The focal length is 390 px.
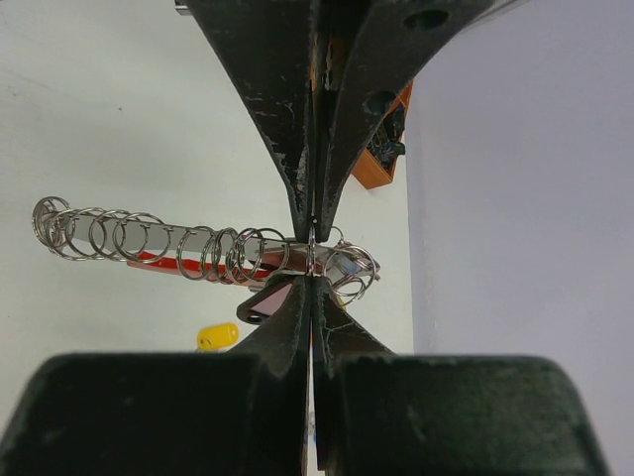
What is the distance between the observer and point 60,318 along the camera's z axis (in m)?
0.29

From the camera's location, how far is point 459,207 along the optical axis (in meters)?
0.69

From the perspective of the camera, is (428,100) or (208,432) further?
(428,100)

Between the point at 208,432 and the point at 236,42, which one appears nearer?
the point at 208,432

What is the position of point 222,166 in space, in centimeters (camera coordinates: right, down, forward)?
(-10.5, -8.1, 43.0)

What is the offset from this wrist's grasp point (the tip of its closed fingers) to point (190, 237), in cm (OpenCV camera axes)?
(-5.0, -1.8, 0.9)

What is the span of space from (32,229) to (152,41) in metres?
0.22

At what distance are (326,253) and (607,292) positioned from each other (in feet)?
1.77

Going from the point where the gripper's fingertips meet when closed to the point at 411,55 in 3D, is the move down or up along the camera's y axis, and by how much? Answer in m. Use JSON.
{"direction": "up", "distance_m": 0.055}

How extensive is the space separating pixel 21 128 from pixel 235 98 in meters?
0.23

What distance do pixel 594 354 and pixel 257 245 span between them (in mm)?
563

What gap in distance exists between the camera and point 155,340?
0.34 m

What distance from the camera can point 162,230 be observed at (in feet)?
0.52

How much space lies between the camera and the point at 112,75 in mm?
353

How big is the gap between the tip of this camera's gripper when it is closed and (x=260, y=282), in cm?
2.2

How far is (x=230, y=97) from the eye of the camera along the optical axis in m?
0.45

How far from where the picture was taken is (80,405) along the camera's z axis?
3.1cm

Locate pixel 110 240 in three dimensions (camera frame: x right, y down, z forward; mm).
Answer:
(-87, 1, 162)

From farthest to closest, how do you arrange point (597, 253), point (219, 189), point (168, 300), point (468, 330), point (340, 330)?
1. point (468, 330)
2. point (597, 253)
3. point (219, 189)
4. point (168, 300)
5. point (340, 330)

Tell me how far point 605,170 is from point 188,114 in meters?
0.57

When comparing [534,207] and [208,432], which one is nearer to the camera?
[208,432]

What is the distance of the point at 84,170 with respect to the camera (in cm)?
32.3

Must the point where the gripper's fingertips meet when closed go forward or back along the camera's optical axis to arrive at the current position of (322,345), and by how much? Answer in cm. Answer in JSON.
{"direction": "back", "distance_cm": 6.7}

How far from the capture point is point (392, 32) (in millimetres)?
72

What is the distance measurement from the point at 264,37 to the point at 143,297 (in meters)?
0.32

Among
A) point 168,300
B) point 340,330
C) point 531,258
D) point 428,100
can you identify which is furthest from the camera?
point 428,100

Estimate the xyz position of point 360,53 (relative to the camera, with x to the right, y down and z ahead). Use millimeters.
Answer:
(9, -38, 79)
